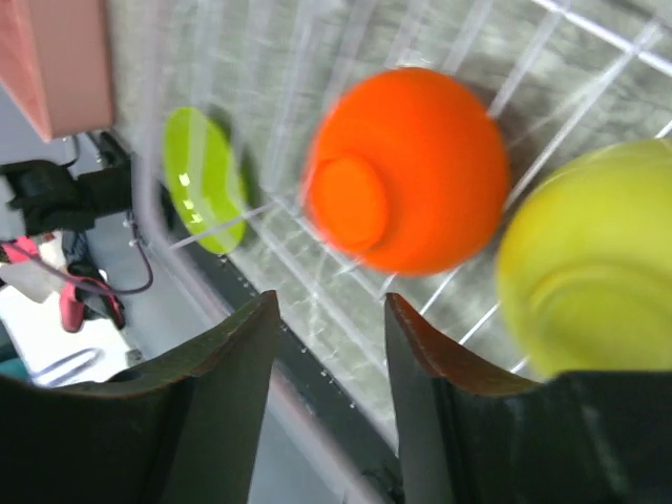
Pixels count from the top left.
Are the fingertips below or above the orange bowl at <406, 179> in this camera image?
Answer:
below
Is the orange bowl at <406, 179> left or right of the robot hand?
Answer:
right
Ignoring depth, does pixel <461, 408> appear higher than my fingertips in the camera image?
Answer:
no
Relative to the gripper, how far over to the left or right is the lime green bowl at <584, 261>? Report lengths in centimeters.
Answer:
8.2 cm right
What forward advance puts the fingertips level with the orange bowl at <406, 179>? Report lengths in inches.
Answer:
2.2 in
